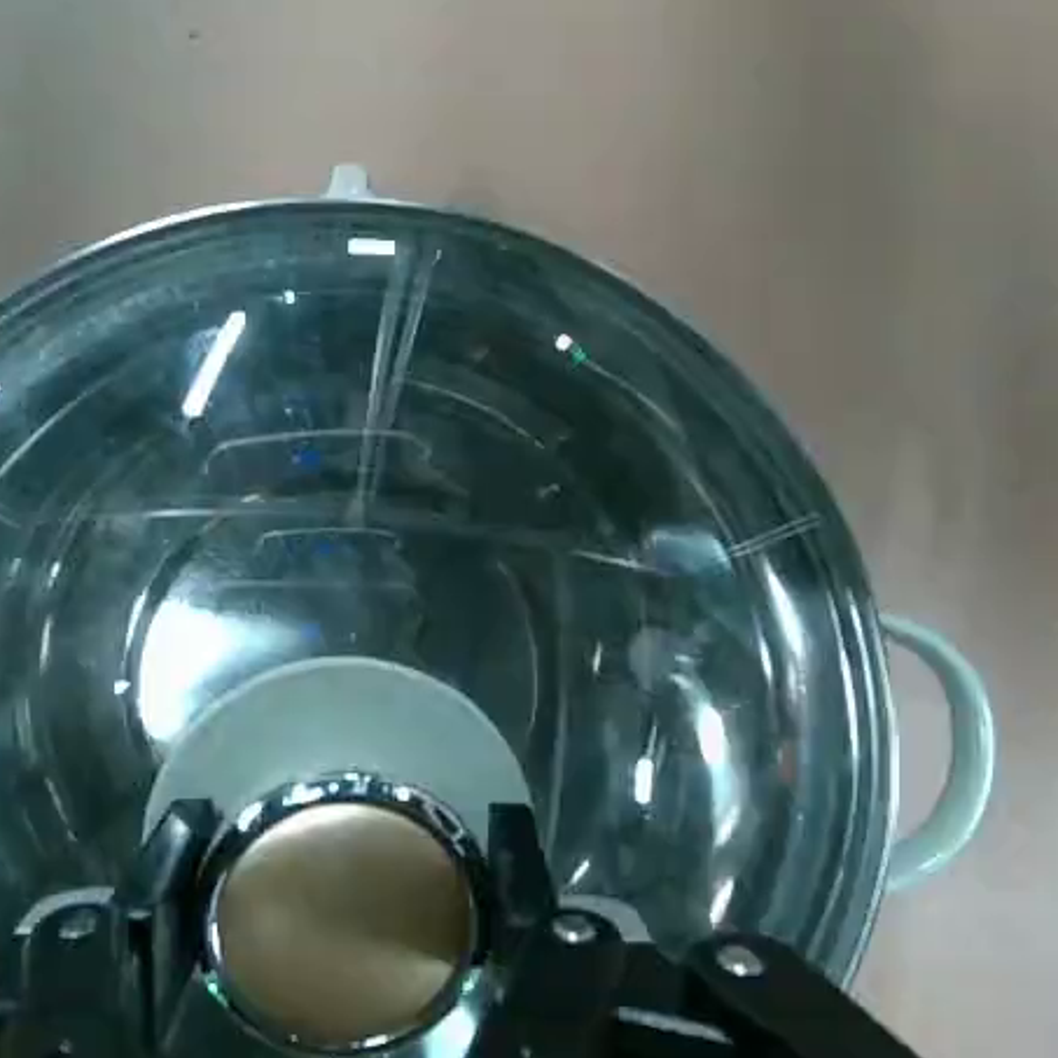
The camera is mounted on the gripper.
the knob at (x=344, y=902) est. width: 0.04 metres
